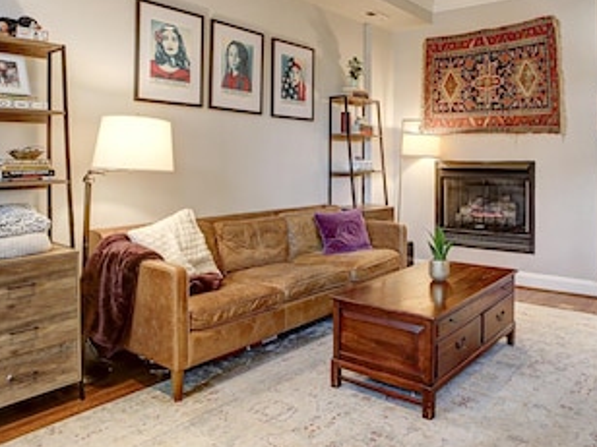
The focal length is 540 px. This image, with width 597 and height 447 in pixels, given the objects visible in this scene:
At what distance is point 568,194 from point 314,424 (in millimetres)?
3269

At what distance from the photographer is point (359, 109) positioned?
5274mm

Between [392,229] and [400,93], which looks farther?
[400,93]

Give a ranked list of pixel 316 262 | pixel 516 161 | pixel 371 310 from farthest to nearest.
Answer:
pixel 516 161 → pixel 316 262 → pixel 371 310

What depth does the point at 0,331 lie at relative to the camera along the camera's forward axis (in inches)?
106

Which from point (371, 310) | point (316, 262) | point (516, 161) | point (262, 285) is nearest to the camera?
point (371, 310)

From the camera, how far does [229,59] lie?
13.3 feet

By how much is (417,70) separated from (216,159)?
2602 millimetres

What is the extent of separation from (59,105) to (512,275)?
2.90 meters

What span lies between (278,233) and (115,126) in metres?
1.53

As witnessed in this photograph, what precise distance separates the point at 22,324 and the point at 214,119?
6.24 ft

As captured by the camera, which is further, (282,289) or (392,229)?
(392,229)

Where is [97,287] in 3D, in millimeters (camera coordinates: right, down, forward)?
(-1082, 326, 3254)

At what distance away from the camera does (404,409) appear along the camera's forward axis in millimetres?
2670

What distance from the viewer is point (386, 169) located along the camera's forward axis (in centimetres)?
575

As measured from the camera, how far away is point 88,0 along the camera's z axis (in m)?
3.28

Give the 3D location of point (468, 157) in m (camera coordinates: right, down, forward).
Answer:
(1.72, -0.67, 5.20)

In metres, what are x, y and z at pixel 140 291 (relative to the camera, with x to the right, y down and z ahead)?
(-0.81, 0.33, 3.07)

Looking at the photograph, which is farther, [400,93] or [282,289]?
[400,93]

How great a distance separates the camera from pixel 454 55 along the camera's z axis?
5121mm

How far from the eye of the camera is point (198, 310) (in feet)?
9.62

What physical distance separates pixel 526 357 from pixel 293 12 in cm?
326

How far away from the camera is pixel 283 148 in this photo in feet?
15.1
